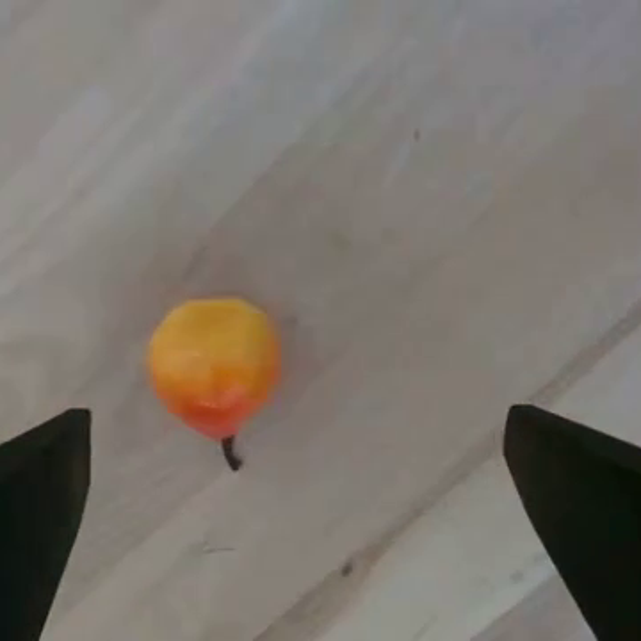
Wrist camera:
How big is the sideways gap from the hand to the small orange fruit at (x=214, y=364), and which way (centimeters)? left by 1.7
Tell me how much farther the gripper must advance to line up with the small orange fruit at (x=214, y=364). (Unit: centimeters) 2.1
